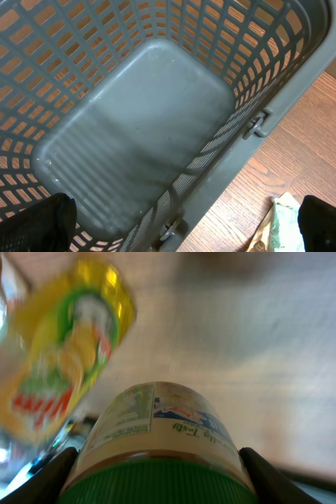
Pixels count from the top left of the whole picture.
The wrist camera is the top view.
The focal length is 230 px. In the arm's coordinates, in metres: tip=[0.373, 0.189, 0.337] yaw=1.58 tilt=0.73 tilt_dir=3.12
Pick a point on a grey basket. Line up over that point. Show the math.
Grey basket: at (147, 140)
Where the gripper would land: (178, 201)
Gap right in the image: about -0.055 m
Gap up in the image: about 0.095 m
Image right, in the arm's axes = (cos(yaw), sin(yaw)) = (cos(1.58), sin(1.58)) = (-0.009, 1.000)
Image up, in the arm's axes = (-sin(yaw), cos(yaw)) = (-1.000, -0.009)
Move = gap right * image right + gap up * image up = -0.055 * (-0.009, 1.000) + 0.095 * (-1.000, -0.009) = (-0.095, -0.056) m
Goal = tip + move = (0.373, 0.189) + (-0.095, -0.056) = (0.278, 0.133) m
Distance to move = sqrt((-0.095)^2 + (-0.056)^2) = 0.110 m
Lined up before the move (within 0.02 m)? 0.110 >= 0.02, so no
